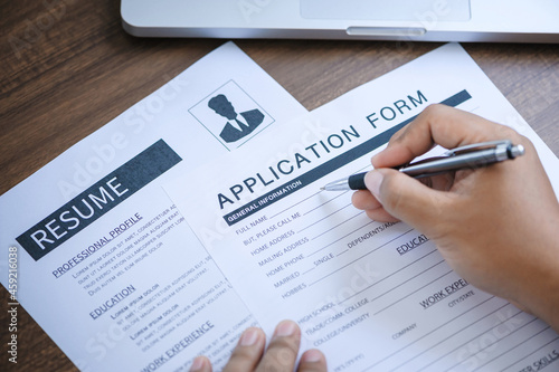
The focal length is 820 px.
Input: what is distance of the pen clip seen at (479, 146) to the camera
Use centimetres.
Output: 51.0 centimetres
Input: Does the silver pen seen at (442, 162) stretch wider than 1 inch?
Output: Nope
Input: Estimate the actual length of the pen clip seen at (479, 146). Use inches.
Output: 1.7 inches
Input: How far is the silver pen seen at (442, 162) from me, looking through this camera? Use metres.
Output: 0.508 metres
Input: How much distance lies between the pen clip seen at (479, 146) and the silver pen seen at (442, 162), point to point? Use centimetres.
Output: 2.5 centimetres
